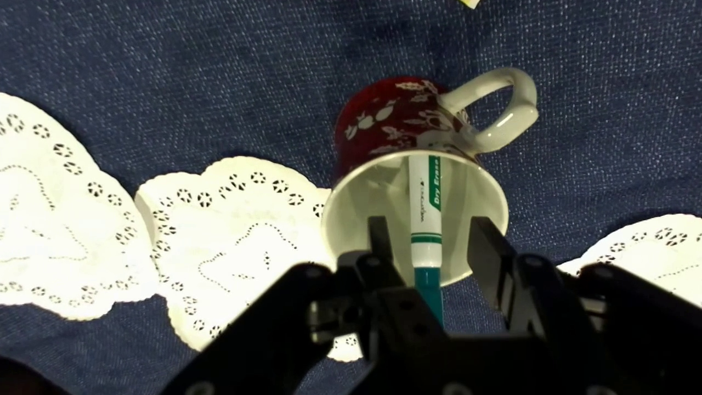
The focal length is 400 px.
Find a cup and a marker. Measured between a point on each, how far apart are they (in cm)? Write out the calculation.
Cup: at (403, 118), depth ≈ 19.9 cm
Marker: at (425, 163), depth ≈ 22.2 cm
Difference in the image plane ≈ 2.5 cm
Depth difference = 22.2 − 19.9 = 2.3 cm
Straight-line distance = √(difference in the image plane² + depth difference²) = √(2.5² + 2.3²) = 3.4 cm
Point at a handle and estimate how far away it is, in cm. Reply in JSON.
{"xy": [486, 140], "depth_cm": 17.7}
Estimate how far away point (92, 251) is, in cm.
34.2
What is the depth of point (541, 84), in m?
0.245
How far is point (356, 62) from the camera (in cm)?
23.9
